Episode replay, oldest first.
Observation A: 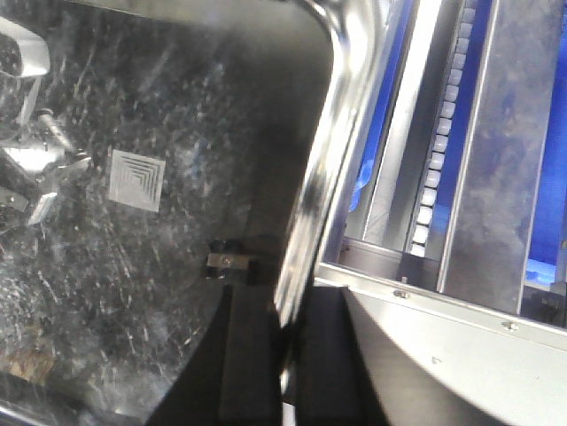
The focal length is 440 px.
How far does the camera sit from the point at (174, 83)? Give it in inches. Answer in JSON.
{"answer_in": 7.1}
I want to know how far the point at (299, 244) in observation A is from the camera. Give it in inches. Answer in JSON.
{"answer_in": 4.7}
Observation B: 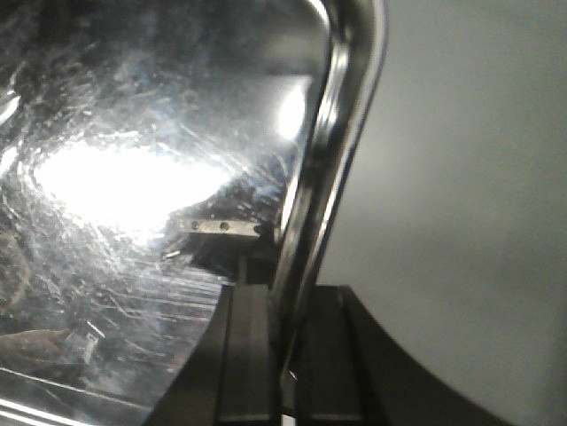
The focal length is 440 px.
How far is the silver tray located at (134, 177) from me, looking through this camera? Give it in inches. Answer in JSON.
{"answer_in": 5.7}
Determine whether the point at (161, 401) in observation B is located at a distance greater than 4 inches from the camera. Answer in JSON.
{"answer": false}
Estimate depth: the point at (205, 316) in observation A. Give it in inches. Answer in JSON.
{"answer_in": 7.8}
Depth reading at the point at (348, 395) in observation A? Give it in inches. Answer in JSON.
{"answer_in": 2.9}
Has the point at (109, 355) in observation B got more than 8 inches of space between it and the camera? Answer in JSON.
{"answer": false}
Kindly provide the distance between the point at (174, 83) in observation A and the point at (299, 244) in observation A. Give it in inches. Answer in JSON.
{"answer_in": 3.9}
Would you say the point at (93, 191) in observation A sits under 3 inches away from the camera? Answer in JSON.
{"answer": false}
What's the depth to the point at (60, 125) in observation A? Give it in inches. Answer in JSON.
{"answer_in": 7.8}
